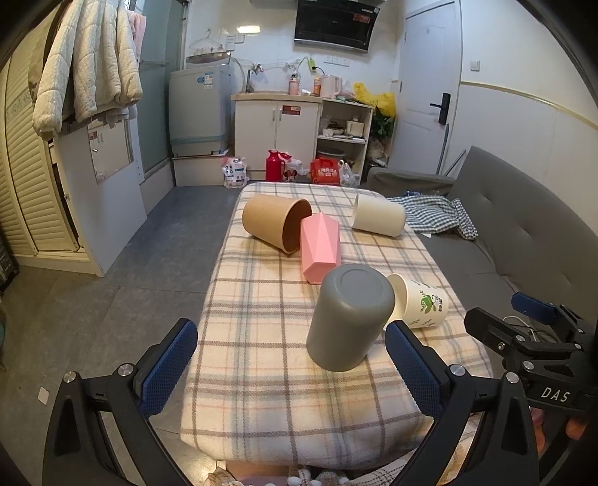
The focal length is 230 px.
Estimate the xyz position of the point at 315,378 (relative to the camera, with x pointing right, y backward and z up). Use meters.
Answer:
(0.026, -0.215, -0.128)

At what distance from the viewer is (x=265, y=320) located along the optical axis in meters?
0.268

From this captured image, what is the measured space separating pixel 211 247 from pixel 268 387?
110.9 centimetres

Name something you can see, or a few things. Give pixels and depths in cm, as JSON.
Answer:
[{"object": "pink cup", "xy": [320, 247], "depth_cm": 30.8}]

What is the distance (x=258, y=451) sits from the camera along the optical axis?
14.9 centimetres

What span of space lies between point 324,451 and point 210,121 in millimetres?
2001

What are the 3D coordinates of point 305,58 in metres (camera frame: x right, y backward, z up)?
(0.148, -1.597, 1.889)

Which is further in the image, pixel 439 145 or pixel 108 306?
pixel 439 145

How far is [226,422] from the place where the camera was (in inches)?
6.62

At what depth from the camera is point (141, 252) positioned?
1.121 meters

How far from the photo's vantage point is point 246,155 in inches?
72.64

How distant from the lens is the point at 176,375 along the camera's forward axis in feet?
0.259

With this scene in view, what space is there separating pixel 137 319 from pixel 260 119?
5.551 feet

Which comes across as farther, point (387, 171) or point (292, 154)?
point (292, 154)

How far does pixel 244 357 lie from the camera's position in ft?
0.750

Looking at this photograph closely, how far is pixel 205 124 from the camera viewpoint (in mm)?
1559

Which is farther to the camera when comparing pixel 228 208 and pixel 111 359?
pixel 228 208

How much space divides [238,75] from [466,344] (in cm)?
243.8
